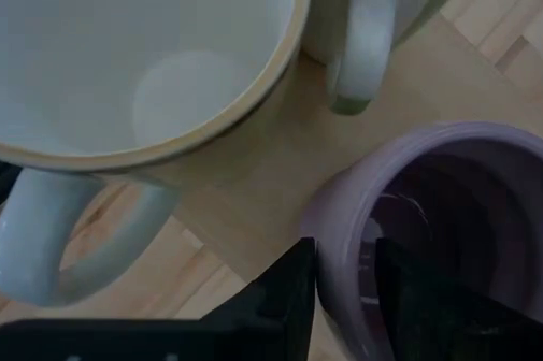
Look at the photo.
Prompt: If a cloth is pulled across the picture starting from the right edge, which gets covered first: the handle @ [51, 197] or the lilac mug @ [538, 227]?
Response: the lilac mug

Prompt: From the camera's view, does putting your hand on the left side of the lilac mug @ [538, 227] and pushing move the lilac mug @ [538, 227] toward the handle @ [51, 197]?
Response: no

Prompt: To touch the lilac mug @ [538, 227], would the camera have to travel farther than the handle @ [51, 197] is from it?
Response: yes

